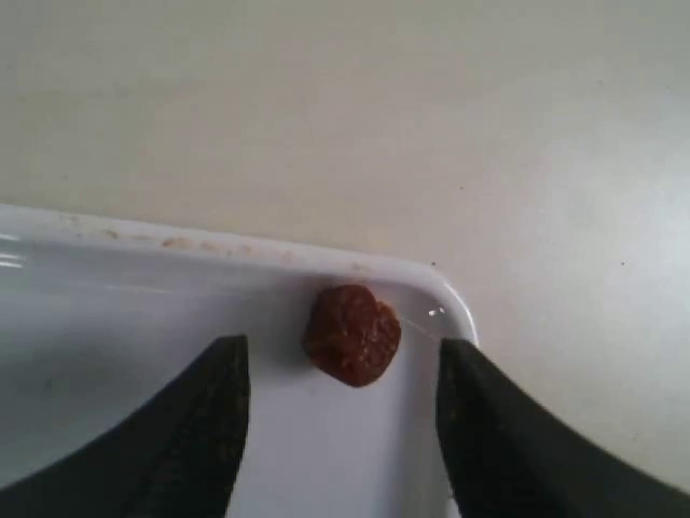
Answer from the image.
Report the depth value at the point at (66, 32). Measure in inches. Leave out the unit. 5.0
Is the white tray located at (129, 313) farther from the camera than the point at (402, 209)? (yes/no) No.
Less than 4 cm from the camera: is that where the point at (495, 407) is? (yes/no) No.
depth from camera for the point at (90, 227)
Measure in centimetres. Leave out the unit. 12.3
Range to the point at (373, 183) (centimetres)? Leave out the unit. 15.6
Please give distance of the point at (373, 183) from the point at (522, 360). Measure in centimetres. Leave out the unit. 8.0
